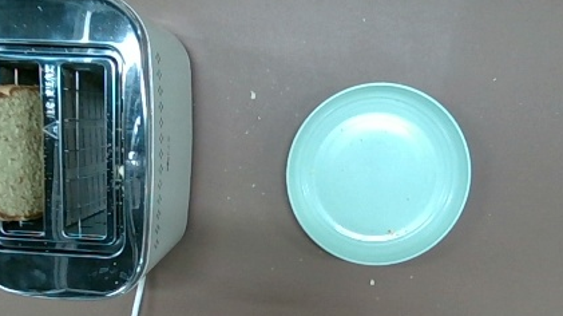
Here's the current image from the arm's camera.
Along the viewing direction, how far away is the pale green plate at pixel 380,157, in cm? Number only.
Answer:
57.3
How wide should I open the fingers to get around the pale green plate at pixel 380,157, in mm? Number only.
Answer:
198
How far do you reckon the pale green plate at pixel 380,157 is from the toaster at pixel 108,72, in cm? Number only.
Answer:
30.5
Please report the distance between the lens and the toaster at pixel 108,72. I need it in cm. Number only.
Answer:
39.5
